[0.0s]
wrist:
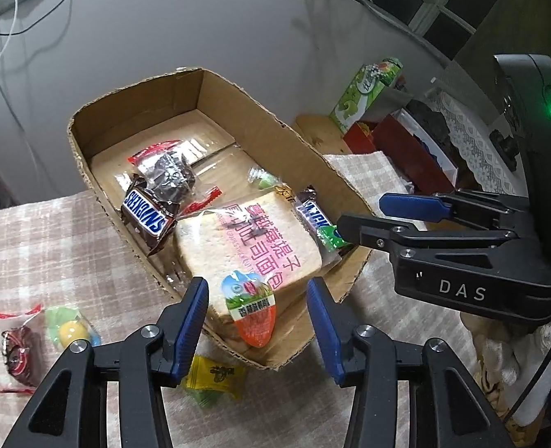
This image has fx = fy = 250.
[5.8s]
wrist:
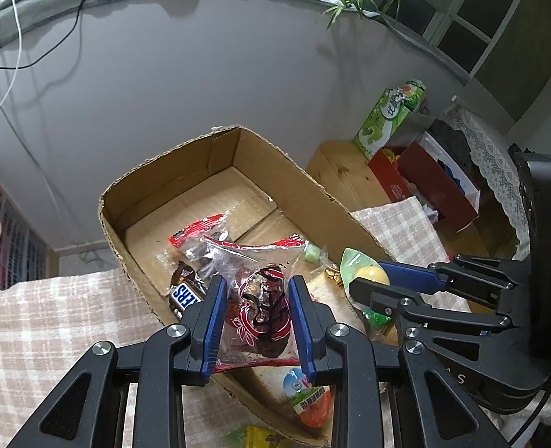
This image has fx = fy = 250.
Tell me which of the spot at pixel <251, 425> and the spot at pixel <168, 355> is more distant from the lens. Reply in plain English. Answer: Between the spot at pixel <251, 425> and the spot at pixel <168, 355>, the greater distance from the camera belongs to the spot at pixel <251, 425>.
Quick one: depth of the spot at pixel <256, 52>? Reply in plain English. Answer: The z-distance from the camera to the spot at pixel <256, 52> is 43.0 cm.
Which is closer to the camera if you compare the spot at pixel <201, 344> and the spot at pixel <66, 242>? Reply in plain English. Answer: The nearer to the camera, of the spot at pixel <201, 344> and the spot at pixel <66, 242>, is the spot at pixel <201, 344>.
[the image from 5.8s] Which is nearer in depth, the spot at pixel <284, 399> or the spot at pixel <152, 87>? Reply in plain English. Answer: Of the spot at pixel <152, 87> and the spot at pixel <284, 399>, the one nearer the lens is the spot at pixel <284, 399>.
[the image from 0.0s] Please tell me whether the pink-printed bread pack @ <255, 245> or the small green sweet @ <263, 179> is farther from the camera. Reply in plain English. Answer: Out of the pink-printed bread pack @ <255, 245> and the small green sweet @ <263, 179>, the one further from the camera is the small green sweet.
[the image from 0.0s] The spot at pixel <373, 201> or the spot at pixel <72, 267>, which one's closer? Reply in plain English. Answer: Between the spot at pixel <373, 201> and the spot at pixel <72, 267>, the nearer to the camera turns out to be the spot at pixel <72, 267>.
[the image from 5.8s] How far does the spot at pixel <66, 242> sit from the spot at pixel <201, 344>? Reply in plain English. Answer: The vector from the spot at pixel <201, 344> to the spot at pixel <66, 242> has a length of 93.1 cm.
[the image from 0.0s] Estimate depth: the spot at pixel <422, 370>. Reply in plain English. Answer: Seen from the camera, the spot at pixel <422, 370> lies at a depth of 6.3 cm.
